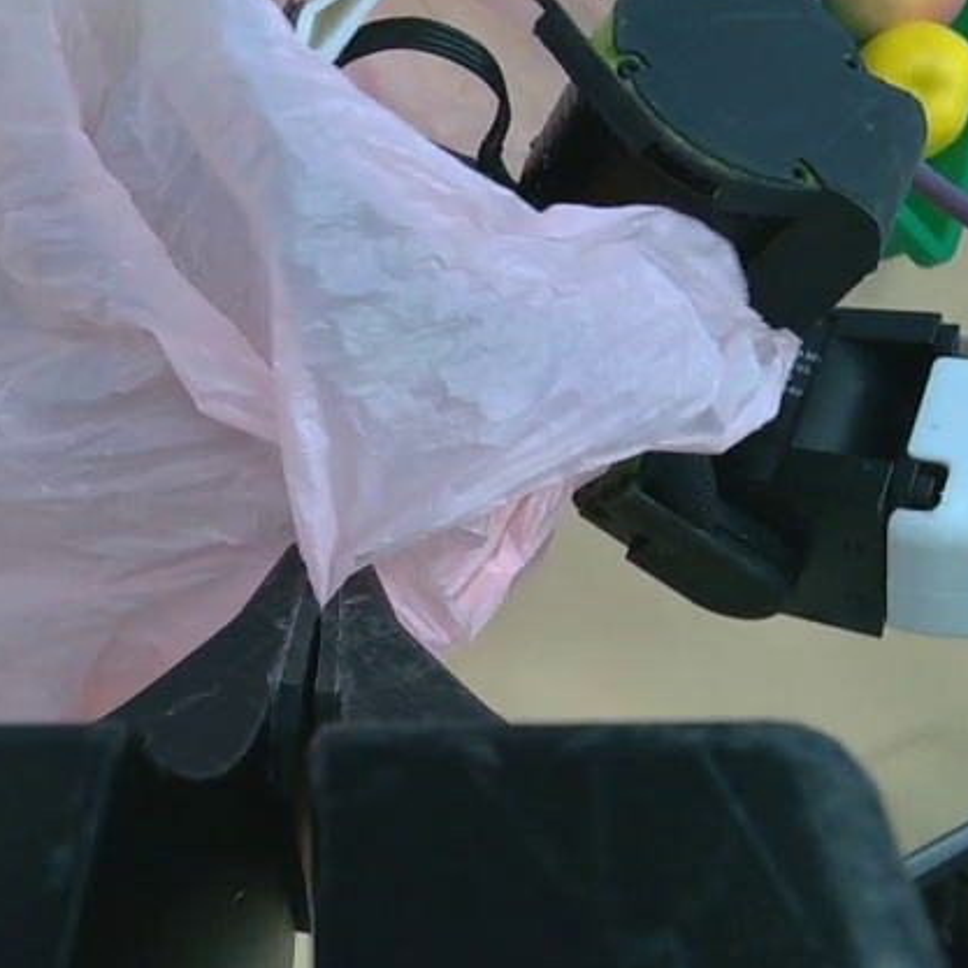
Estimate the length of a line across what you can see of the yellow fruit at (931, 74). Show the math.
True span ≈ 6.6 cm
Endpoints: (900, 26), (964, 125)
Span in the image = √((964 - 900)² + (125 - 26)²) = 118 px
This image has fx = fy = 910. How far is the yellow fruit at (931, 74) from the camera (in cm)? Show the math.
Depth = focal length · true span / span in the image = 910 · 6.6 / 118 = 50.9 cm
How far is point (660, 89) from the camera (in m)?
0.162
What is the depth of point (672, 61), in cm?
16.5
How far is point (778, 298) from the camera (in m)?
0.185
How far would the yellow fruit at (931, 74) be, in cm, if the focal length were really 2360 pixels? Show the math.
Depth = focal length · true span / span in the image = 2360 · 6.6 / 118 = 132.0 cm
